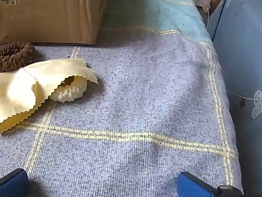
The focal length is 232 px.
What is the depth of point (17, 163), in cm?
15.9
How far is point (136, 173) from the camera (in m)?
0.153
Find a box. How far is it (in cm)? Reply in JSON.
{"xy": [12, 8], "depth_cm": 20.3}
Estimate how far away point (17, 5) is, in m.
0.201
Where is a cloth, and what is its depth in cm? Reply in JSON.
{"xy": [18, 92], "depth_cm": 18.6}
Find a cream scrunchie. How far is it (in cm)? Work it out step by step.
Pixel: (71, 90)
Endpoints: (60, 102), (83, 76)
Apparent span = √((83 − 60)² + (102 − 76)²) = 35 px
Physical span ≈ 2.9 cm
Distance = focal length × physical span / apparent span = 232 × 2.9 / 35 = 19.2 cm
